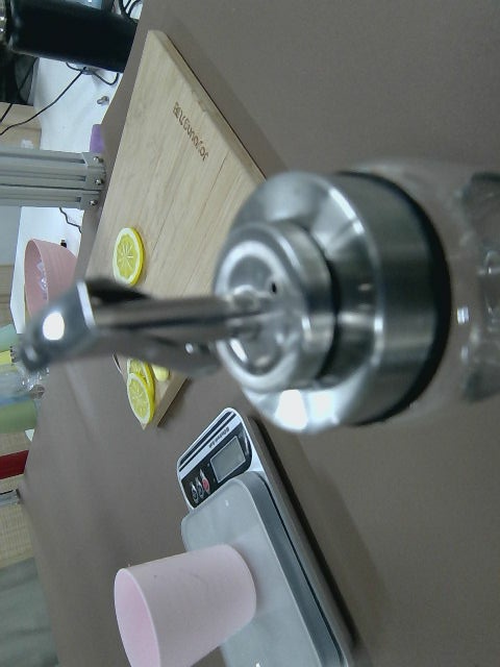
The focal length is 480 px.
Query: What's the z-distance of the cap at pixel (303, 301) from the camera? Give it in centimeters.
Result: 15.2 cm
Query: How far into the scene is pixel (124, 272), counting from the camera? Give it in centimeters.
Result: 51.2 cm
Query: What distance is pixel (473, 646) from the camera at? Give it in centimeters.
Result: 25.5 cm
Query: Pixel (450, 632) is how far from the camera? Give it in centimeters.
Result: 26.6 cm
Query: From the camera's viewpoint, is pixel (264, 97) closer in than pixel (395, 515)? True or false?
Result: False
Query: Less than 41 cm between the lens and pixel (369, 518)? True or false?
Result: True
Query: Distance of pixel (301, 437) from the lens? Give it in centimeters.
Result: 35.0 cm
